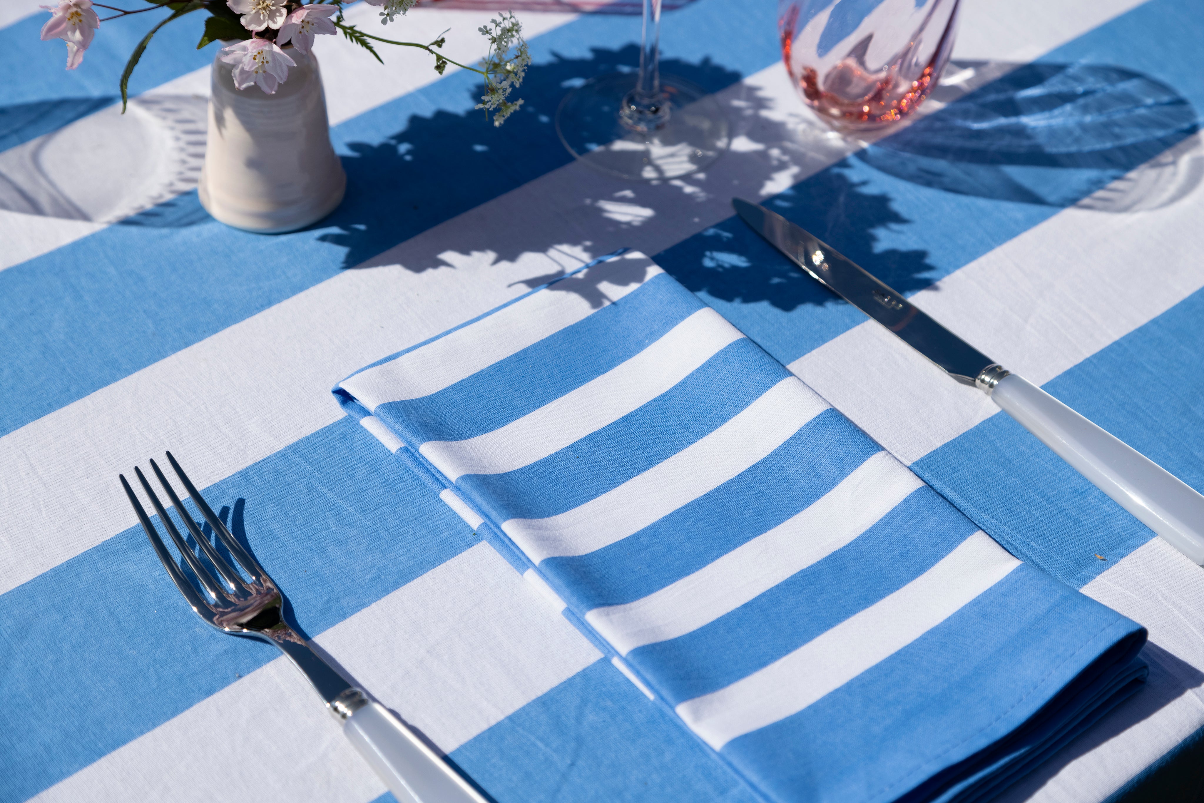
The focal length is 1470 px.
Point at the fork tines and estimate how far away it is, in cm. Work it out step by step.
Pixel: (200, 571)
Endpoints: (135, 466), (239, 601)
Span in pixels = √((239 - 135)² + (601 - 466)²) = 170 px
True span ≈ 5.1 cm
Depth = focal length · true span / span in pixels = 1470 · 5.1 / 170 = 44.1 cm
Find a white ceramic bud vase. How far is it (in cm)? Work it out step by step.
Pixel: (271, 152)
Endpoints: (269, 231), (288, 46)
Span in pixels = √((288 - 269)² + (231 - 46)²) = 186 px
True span ≈ 6.8 cm
Depth = focal length · true span / span in pixels = 1470 · 6.8 / 186 = 53.7 cm
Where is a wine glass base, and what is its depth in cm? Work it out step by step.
Pixel: (637, 146)
Endpoints: (556, 120), (729, 137)
Span in pixels = √((729 - 556)² + (137 - 120)²) = 174 px
True span ≈ 7.2 cm
Depth = focal length · true span / span in pixels = 1470 · 7.2 / 174 = 60.8 cm
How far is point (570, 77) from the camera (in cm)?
64.5
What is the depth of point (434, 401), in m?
0.478
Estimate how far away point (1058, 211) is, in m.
0.589
